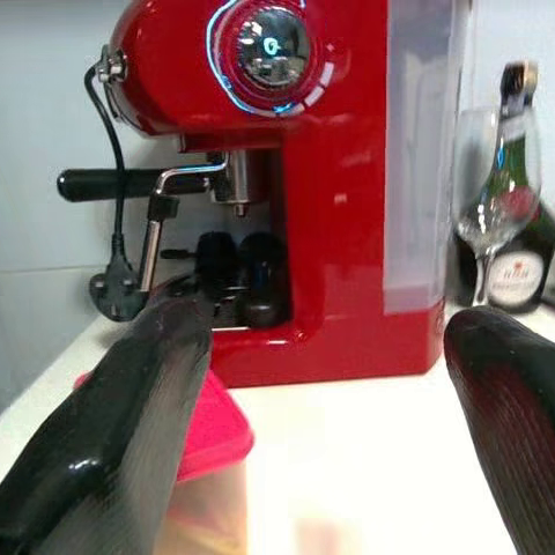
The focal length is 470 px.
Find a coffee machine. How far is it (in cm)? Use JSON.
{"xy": [317, 104], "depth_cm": 30.6}
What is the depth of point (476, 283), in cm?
45.3
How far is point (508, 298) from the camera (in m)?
0.467
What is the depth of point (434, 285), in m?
0.357
